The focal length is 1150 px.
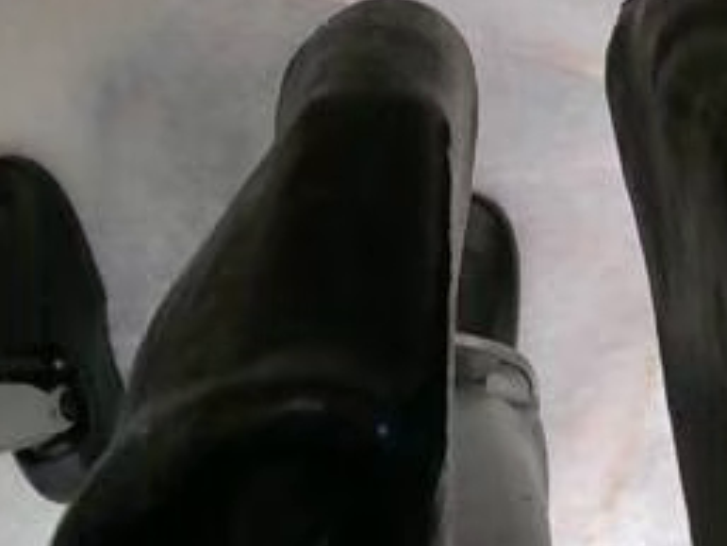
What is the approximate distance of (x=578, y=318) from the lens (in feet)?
2.126

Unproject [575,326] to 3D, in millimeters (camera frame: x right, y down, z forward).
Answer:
(118, 30, 649)

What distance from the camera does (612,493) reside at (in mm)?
663

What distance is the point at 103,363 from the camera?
2.208ft

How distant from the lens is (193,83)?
25.61 inches

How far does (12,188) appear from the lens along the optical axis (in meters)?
0.661

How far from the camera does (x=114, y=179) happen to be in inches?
26.23

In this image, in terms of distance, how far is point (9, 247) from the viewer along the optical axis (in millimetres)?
654

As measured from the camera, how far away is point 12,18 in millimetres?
657

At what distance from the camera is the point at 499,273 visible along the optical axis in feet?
2.086

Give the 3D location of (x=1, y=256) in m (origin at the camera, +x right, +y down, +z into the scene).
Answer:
(-0.193, -0.011, 0.656)
